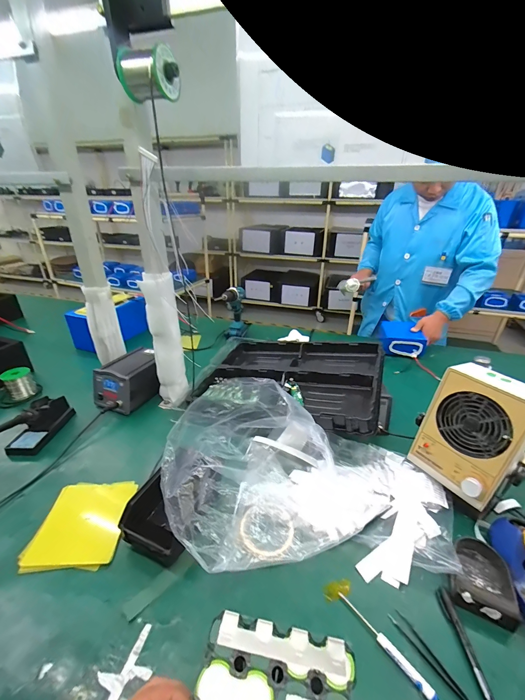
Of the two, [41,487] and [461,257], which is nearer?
[41,487]

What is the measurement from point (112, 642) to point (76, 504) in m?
0.23

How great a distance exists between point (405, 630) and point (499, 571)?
18.4 centimetres

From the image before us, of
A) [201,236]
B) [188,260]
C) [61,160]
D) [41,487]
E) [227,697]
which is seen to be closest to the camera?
[227,697]

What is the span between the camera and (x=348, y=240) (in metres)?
2.69

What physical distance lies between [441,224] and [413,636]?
1.18 metres

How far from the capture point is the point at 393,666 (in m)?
0.36

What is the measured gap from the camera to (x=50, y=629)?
0.38 m

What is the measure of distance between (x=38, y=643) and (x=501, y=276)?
109.39 inches

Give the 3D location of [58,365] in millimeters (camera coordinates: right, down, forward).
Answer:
(-788, 61, 1118)

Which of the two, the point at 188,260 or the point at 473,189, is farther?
the point at 188,260

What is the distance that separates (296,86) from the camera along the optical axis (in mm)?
471

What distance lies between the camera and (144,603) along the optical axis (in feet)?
1.34

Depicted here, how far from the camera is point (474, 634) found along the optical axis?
0.39m

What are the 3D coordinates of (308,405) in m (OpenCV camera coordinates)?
(0.114, 0.137, 0.714)

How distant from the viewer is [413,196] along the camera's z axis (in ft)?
3.69

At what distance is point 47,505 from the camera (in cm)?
53.3

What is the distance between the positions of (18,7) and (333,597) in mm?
1183

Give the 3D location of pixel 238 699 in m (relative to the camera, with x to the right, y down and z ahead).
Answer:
(-0.020, 0.294, 0.243)

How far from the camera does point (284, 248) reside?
2715mm

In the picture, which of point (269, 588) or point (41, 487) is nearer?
point (269, 588)

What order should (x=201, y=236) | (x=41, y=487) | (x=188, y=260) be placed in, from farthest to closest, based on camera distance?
1. (x=188, y=260)
2. (x=201, y=236)
3. (x=41, y=487)

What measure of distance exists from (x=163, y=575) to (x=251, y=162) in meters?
0.69
